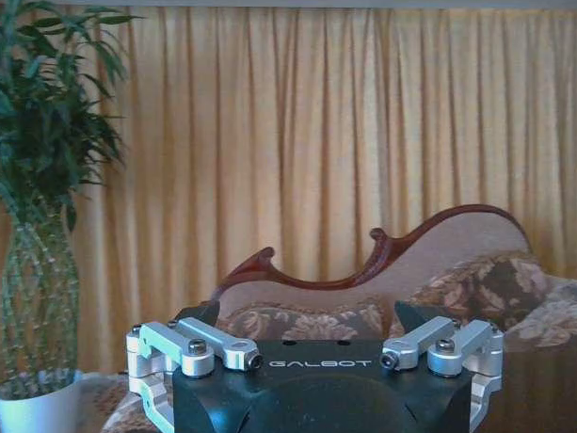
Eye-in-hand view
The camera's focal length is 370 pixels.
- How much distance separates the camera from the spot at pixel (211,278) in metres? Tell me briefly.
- The spot at pixel (211,278) sits about 2.35m away.
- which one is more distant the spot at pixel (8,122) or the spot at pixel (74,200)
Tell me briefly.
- the spot at pixel (74,200)
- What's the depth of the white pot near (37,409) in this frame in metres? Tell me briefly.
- It's 1.53m away.
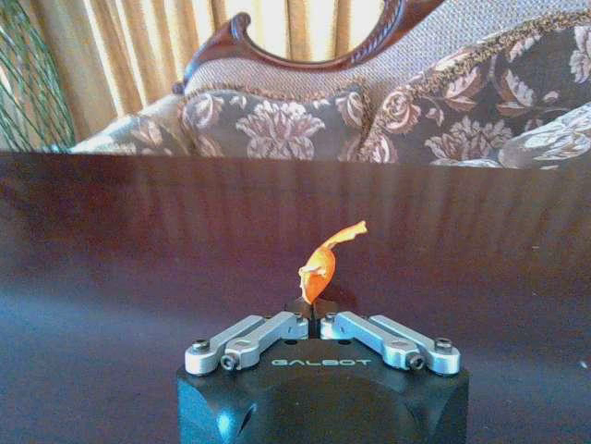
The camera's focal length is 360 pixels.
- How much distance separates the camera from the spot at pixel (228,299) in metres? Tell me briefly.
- The spot at pixel (228,299) sits about 0.23m away.
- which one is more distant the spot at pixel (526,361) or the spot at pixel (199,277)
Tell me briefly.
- the spot at pixel (199,277)
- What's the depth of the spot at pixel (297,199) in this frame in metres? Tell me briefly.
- It's 0.33m away.
